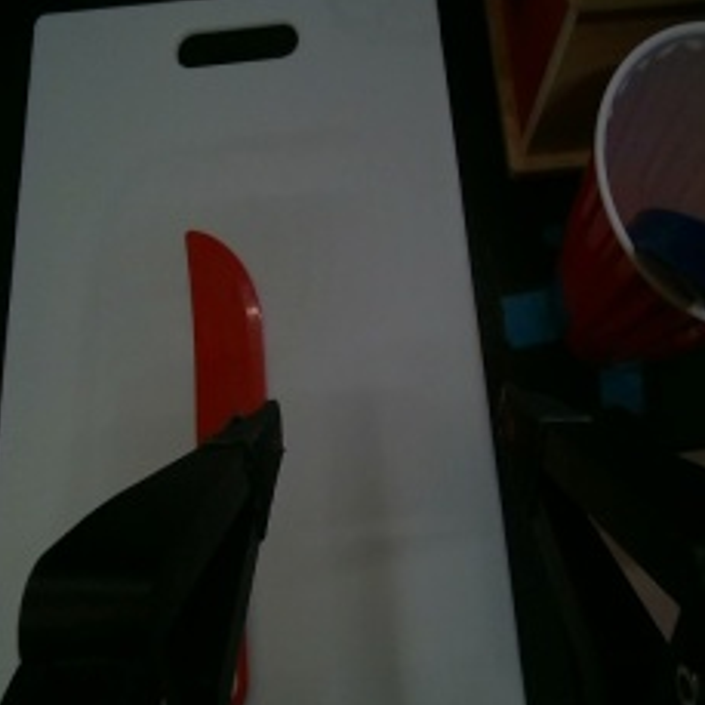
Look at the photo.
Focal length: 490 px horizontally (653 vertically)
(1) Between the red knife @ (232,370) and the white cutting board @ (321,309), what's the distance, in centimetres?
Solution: Close to 5.6 centimetres.
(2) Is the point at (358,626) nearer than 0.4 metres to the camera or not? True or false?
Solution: true
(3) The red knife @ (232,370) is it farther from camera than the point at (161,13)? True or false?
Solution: false
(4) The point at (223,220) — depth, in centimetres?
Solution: 29.3 centimetres from the camera.
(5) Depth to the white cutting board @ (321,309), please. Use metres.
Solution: 0.277 metres, roughly.
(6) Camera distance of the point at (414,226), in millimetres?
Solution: Close to 291 millimetres.
